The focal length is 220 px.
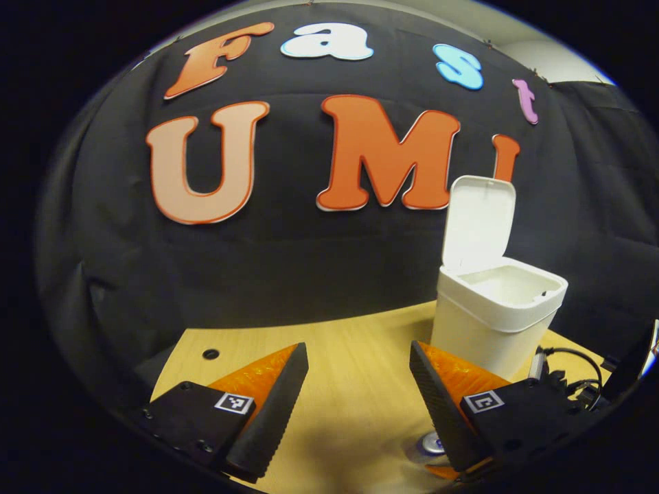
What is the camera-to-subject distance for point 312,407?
326 millimetres

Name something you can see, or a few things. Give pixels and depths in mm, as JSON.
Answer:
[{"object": "white bin", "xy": [497, 322], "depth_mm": 220}]

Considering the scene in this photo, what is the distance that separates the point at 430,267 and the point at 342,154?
47.5 cm

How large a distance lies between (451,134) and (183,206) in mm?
773

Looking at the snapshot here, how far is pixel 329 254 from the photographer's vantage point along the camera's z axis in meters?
0.567

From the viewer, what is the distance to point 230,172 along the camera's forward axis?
0.451m

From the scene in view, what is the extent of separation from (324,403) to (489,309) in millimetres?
367

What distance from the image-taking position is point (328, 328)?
0.613 meters

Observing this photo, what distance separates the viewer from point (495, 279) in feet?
1.294

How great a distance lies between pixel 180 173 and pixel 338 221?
1.418ft

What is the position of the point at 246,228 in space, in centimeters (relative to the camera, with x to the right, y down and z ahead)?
(-20.1, -5.2, 50.4)

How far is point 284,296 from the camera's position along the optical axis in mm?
581

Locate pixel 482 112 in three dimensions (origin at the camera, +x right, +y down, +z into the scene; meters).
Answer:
(0.518, -0.560, 0.498)

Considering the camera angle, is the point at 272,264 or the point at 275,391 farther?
the point at 272,264

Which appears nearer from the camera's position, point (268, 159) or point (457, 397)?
point (457, 397)

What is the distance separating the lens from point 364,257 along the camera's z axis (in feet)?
1.934

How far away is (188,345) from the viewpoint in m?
0.496

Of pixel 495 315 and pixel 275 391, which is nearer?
pixel 275 391
